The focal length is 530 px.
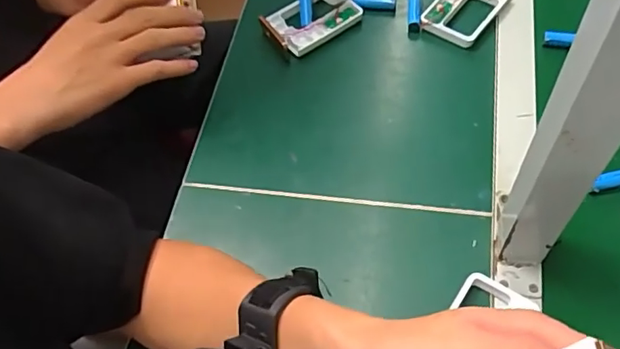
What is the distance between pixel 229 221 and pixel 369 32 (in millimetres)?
276

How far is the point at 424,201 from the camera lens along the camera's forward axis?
0.485m

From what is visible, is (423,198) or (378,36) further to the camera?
(378,36)

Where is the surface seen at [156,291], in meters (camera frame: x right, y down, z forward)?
(-0.101, 0.079, 0.361)

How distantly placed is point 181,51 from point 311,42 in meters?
0.146

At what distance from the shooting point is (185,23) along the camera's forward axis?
534 mm

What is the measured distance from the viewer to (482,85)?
54.1cm

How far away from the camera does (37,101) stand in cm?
49.2

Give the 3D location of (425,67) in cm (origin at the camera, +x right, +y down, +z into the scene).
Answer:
(13.0, -11.8, 58.4)

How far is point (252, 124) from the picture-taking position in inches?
22.75

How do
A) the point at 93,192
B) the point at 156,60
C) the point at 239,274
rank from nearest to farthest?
the point at 239,274 → the point at 93,192 → the point at 156,60

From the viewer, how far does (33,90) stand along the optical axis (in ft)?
1.614

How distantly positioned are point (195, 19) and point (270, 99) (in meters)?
0.109

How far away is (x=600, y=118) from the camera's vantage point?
0.275m

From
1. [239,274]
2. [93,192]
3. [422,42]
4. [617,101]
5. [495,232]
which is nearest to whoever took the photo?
[617,101]

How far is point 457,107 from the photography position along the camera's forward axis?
0.540 meters

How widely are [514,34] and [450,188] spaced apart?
0.710 ft

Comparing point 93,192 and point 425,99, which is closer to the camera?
point 93,192

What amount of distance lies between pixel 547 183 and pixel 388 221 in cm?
17.8

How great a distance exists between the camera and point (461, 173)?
1.628ft

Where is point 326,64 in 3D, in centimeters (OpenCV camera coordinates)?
(2.1, -12.4, 60.9)

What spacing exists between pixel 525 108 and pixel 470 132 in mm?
63

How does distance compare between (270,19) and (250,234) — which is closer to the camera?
(250,234)
